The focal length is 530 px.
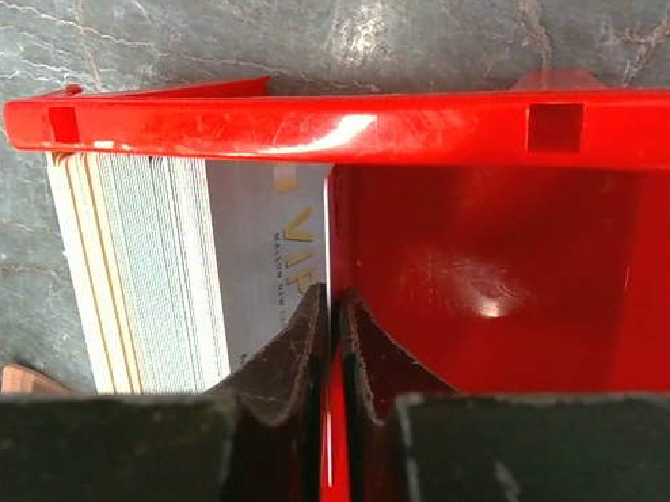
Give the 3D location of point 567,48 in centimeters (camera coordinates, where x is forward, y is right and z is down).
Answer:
(13.6, 6.1, -5.3)

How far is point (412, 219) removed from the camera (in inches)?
6.24

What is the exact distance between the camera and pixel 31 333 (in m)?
0.259

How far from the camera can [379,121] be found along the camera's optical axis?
0.080 meters

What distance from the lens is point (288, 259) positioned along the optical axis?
14.7cm

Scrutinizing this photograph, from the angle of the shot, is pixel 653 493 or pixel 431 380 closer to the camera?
pixel 653 493

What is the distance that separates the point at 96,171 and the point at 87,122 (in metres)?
0.027

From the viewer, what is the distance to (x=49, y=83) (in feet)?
0.661

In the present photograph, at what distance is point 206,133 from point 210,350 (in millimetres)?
67

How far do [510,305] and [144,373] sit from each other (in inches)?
4.25

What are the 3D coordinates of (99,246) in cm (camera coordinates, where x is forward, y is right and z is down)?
(13.3, -5.9, -0.1)

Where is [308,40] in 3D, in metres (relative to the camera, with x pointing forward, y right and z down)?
(0.160, -0.008, -0.064)

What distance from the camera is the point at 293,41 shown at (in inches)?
6.36

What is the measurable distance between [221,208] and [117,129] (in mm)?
33

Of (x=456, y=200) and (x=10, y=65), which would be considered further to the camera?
(x=10, y=65)

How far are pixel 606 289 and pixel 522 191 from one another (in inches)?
1.48

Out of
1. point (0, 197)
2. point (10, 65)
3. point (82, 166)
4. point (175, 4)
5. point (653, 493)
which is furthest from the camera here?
point (0, 197)

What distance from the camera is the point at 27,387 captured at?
0.269 m

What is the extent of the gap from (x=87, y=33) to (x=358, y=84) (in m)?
0.104

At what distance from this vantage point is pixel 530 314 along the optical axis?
15.9cm

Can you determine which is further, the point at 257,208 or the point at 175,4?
the point at 175,4

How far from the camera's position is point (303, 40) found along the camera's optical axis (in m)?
0.160

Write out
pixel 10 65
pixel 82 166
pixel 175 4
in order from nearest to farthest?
1. pixel 82 166
2. pixel 175 4
3. pixel 10 65
